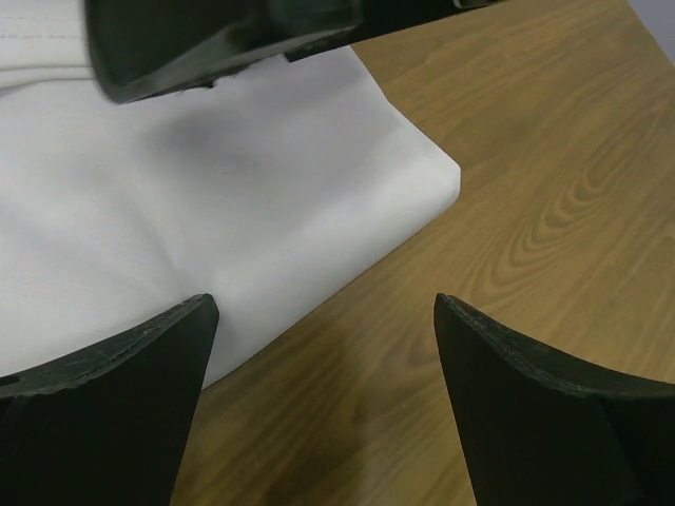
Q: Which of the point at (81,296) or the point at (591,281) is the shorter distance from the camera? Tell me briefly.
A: The point at (81,296) is nearer the lens.
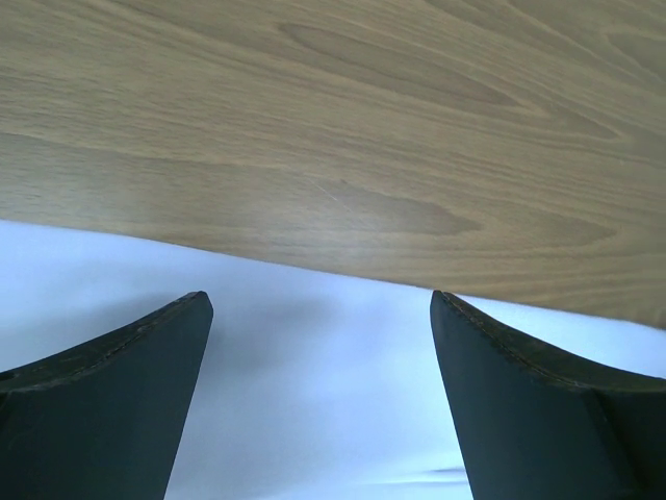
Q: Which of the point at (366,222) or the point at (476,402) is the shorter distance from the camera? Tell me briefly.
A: The point at (476,402) is nearer the lens.
